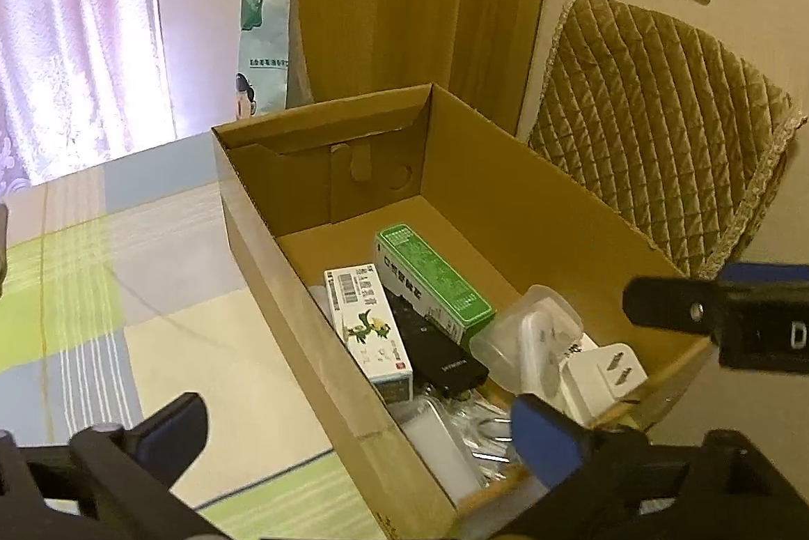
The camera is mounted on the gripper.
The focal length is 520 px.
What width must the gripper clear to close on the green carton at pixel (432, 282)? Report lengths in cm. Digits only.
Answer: 4.1
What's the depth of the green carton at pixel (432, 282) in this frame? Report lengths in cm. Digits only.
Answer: 37.3
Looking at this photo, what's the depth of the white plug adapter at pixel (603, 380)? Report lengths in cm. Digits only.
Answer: 30.6
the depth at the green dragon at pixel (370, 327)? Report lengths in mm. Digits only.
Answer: 327
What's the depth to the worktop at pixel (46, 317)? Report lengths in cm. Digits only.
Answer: 39.8
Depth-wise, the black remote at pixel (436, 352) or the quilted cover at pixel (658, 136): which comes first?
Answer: black remote
